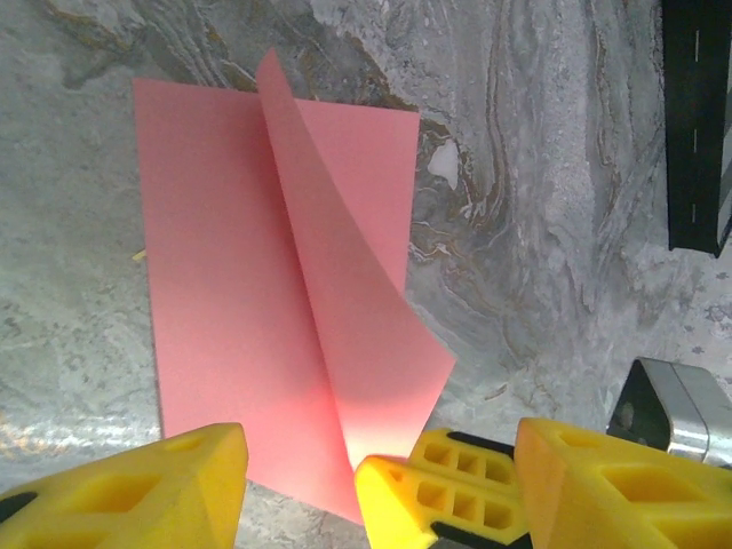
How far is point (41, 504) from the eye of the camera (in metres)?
0.062

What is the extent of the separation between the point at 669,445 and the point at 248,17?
17.1 cm

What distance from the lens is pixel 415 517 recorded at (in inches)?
5.94

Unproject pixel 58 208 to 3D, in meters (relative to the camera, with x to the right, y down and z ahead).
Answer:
(-0.071, -0.015, 0.101)

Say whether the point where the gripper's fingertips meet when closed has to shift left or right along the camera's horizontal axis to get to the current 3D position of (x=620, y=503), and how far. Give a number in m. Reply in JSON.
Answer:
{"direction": "right", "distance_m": 0.032}

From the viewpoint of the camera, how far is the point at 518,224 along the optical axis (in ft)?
0.798

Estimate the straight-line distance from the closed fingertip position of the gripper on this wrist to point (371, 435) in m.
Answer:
0.073

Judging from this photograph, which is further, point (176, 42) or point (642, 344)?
point (642, 344)

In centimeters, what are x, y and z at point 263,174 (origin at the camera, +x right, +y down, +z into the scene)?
(-3.2, -3.0, 13.4)

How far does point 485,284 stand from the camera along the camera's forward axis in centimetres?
23.3

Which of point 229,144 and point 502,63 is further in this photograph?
point 502,63

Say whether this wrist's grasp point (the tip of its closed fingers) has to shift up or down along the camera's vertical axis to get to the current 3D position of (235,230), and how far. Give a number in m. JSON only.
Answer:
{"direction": "up", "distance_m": 0.048}

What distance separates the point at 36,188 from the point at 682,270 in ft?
2.043

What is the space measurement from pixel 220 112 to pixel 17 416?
9.0 centimetres

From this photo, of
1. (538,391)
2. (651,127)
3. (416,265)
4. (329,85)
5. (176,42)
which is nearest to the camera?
(176,42)

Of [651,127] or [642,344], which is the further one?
[642,344]

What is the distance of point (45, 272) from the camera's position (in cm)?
10.2

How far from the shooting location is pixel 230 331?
0.138m

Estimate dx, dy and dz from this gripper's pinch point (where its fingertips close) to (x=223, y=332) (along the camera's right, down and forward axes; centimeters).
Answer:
(-4.7, -1.8, 4.4)

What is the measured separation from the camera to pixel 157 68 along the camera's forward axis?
109mm

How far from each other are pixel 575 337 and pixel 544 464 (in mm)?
290

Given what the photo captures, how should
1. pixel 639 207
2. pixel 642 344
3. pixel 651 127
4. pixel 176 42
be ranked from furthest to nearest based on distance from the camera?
pixel 642 344 → pixel 639 207 → pixel 651 127 → pixel 176 42

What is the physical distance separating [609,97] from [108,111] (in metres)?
0.291

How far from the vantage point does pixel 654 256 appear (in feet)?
1.441

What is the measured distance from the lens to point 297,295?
15.2cm

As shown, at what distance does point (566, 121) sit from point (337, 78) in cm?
16.6

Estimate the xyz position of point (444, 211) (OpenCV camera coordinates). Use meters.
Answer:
(0.032, -0.028, 0.197)
